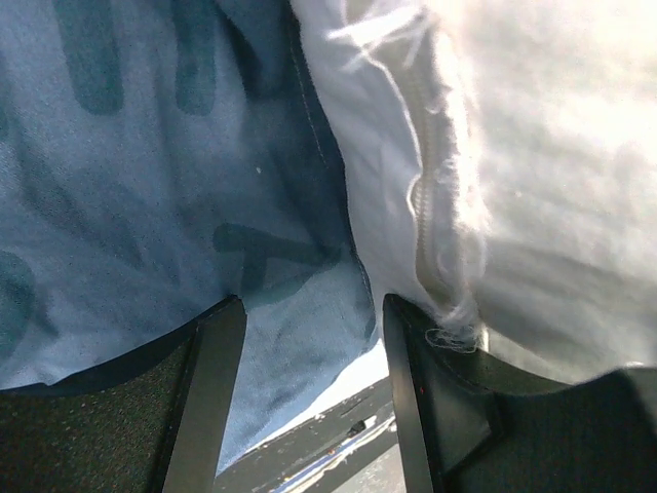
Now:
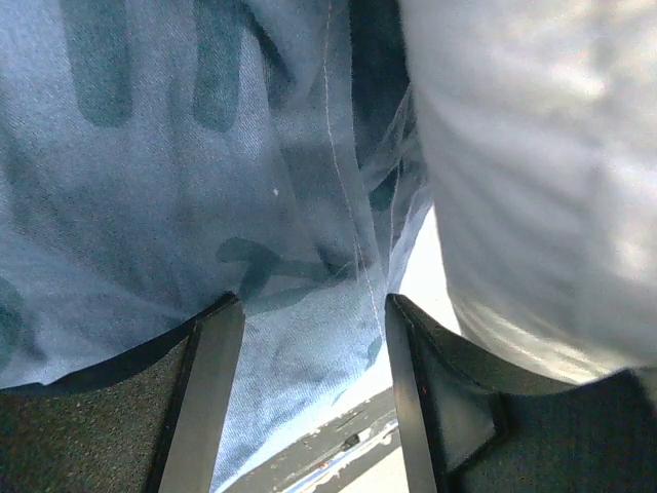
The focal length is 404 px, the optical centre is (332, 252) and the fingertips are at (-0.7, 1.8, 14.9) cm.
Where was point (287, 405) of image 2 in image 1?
[290, 385]
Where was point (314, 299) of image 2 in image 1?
[312, 284]
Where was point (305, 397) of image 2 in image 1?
[306, 378]
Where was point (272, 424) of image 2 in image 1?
[275, 404]
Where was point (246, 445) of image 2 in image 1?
[252, 424]
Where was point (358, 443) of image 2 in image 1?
[364, 430]
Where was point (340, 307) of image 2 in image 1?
[336, 290]
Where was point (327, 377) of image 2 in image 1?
[327, 358]
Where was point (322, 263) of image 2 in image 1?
[316, 245]
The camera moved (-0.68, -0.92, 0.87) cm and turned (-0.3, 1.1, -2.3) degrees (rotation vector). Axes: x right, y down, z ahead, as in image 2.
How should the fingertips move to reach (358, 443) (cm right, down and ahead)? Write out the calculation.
Same point in image 1: (364, 430)
Lens distortion: small
With the camera's turn undone = (364, 430) rotated by (0.3, -1.1, 2.3) degrees = (349, 428)
Disparity in y = 428 - 443 = -15 px
Pixels from centre = 428 - 252 = 176 px
Depth = (focal length * move down - pixels from centre * move ahead) / disparity = (404 * (-0.92) - 176 * 0.87) / (-15) = (-371.68 - 153.12) / (-15) = -524.8 / (-15) = 35.0 cm
Right of the camera ≈ 2.3 cm
Down from the camera ≈ 16.7 cm
From the fingertips = (right, down, depth) - fingertips = (2.3, 16.7, 35.0) - (-0.7, 1.8, 14.9) = (3.0, 14.9, 20.1) cm
Would the fingertips close on that exact spot? no
